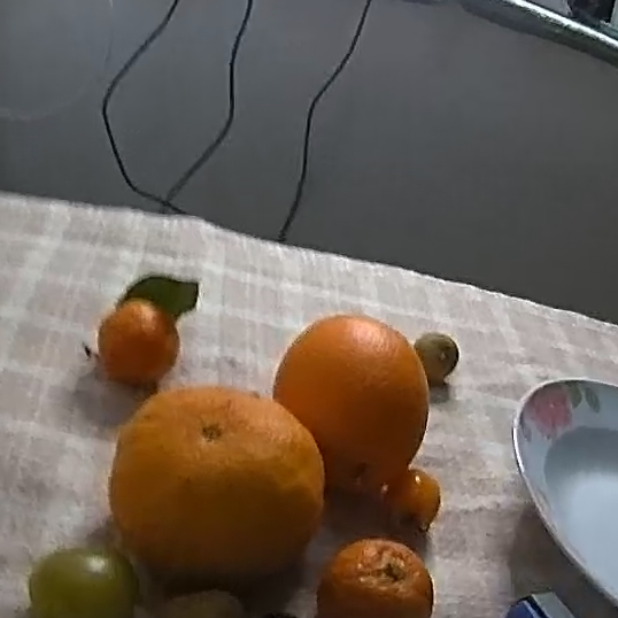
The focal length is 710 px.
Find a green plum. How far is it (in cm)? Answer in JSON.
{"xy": [82, 593], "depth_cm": 20.6}
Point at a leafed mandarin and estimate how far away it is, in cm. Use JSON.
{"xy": [138, 340], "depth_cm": 30.7}
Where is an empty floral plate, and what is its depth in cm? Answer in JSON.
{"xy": [592, 471], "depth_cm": 32.6}
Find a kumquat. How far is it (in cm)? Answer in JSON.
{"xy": [414, 494], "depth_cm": 27.4}
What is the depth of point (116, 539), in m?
0.251
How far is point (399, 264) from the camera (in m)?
0.767
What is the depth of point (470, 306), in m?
0.449
